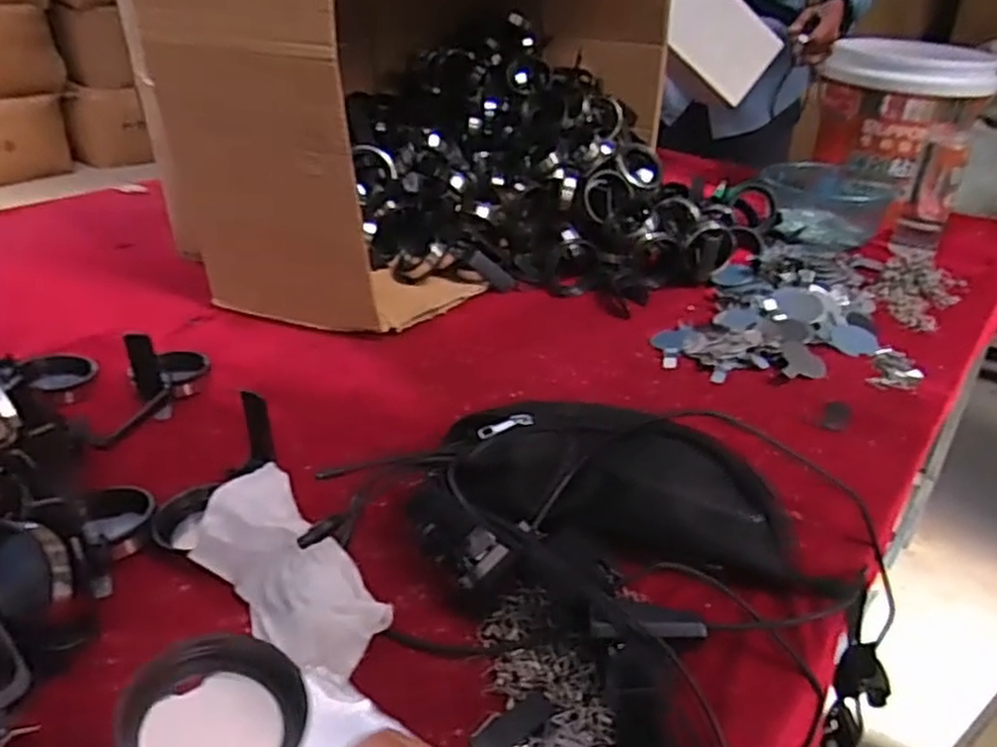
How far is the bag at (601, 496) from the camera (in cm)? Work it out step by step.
Endpoints: (443, 438), (791, 523)
True size ~ 27.0 cm
Apparent size = sqrt((791 - 443)**2 + (523 - 438)**2) = 358 px
Focal length ~ 750 px
Distance = focal length * true size / apparent size = 750 * 27.0 / 358 = 56.6 cm
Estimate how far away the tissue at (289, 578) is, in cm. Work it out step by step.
Endpoints: (215, 489), (361, 661)
True size ~ 14.9 cm
Apparent size = sqrt((361 - 215)**2 + (661 - 489)**2) = 226 px
Distance = focal length * true size / apparent size = 750 * 14.9 / 226 = 49.4 cm
